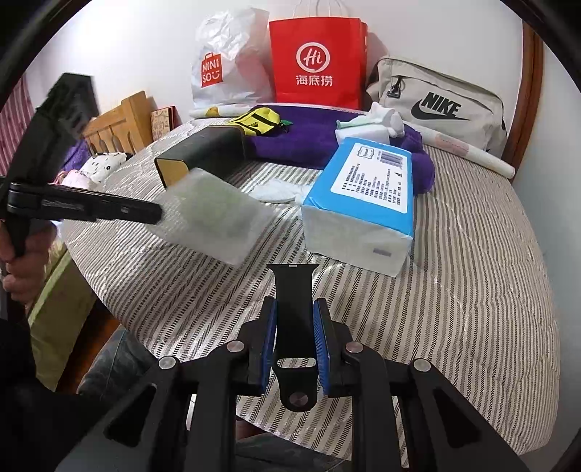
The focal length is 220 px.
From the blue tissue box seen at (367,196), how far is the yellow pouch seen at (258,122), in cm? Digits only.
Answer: 32.4
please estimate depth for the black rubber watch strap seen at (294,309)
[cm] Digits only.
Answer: 12.3
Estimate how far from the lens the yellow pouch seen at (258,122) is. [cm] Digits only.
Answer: 38.4
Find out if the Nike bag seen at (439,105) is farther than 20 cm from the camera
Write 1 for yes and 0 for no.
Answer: 1
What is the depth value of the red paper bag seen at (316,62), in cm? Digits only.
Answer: 40.2
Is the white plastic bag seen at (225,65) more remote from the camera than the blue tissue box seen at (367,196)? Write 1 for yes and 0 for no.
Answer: 1
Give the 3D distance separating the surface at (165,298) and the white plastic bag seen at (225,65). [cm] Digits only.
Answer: 57.2
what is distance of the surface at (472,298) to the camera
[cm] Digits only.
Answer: 16.6
